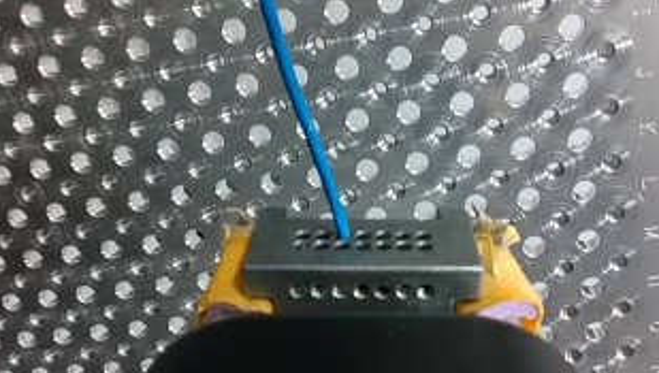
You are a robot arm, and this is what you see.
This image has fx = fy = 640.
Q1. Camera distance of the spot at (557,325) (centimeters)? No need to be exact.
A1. About 26 cm from the camera.

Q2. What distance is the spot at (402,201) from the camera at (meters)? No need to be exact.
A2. The spot at (402,201) sits about 0.26 m away.

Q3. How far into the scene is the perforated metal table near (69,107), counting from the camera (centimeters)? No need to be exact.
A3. It's roughly 27 cm from the lens.

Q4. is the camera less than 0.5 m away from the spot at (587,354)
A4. yes

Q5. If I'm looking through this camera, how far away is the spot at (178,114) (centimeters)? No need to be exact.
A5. Somewhere near 26 cm.

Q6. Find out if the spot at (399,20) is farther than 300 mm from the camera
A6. no

